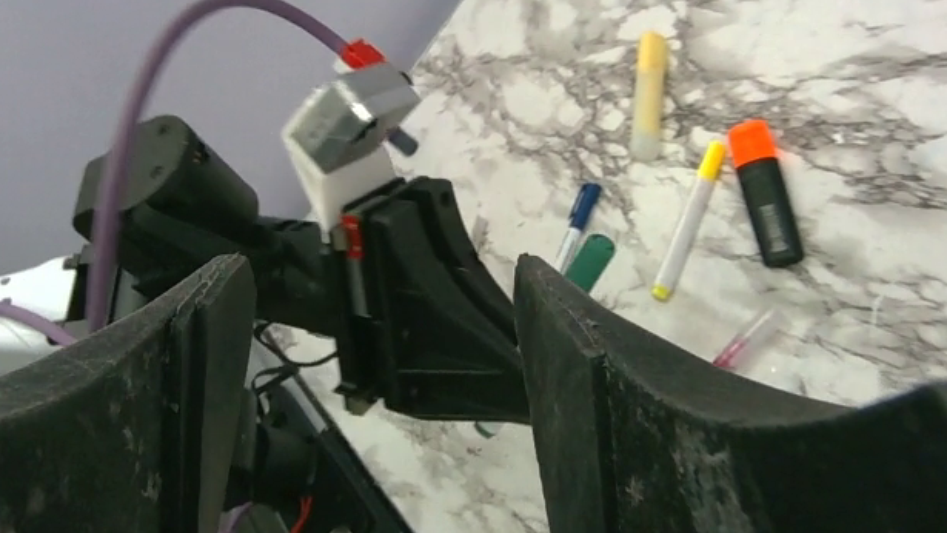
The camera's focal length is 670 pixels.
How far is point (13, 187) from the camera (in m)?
0.656
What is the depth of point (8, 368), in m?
0.354
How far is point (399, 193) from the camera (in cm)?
30.6
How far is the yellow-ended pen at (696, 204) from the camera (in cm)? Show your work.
Physical size ≈ 12.3 cm
Edge pixels: (660, 299), (720, 142)
Size in pixels = √((720 − 660)² + (299 − 142)²) = 168 px
Depth = focal length × physical size / size in pixels = 670 × 12.3 / 168 = 49.1 cm
